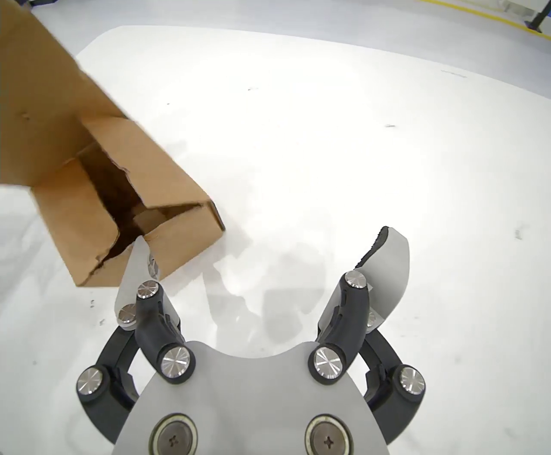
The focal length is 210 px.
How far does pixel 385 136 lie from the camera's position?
22.1 centimetres

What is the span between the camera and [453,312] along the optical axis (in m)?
0.150

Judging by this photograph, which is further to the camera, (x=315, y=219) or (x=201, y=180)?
(x=201, y=180)

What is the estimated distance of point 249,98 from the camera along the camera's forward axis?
0.269 m

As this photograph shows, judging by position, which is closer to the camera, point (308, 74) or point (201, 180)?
point (201, 180)

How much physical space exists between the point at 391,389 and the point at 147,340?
79 mm

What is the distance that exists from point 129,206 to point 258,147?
15.2cm

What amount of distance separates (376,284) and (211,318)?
0.463 feet

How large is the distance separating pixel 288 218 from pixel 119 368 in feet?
0.517

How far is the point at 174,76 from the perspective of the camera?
0.303 m

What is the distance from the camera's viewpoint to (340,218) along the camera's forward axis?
19.2 cm

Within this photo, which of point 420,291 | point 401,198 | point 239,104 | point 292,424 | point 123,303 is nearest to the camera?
point 292,424

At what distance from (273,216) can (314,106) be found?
0.156 m

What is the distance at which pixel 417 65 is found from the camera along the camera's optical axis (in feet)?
0.856

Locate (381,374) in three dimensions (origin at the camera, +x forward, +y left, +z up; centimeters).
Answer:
(6.9, -4.3, -5.6)

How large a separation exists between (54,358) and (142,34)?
506 mm

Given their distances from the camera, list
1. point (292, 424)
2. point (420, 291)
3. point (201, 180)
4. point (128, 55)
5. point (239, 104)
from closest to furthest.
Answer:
point (292, 424) → point (420, 291) → point (201, 180) → point (239, 104) → point (128, 55)

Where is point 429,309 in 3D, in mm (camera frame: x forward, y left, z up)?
(154, -134, -72)

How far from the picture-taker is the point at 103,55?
1.140 feet

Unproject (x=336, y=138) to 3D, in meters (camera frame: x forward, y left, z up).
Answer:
(0.228, -0.083, 0.090)

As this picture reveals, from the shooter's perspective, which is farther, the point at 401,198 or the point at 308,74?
the point at 308,74

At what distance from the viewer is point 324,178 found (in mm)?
210

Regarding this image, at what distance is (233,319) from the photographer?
0.559 ft
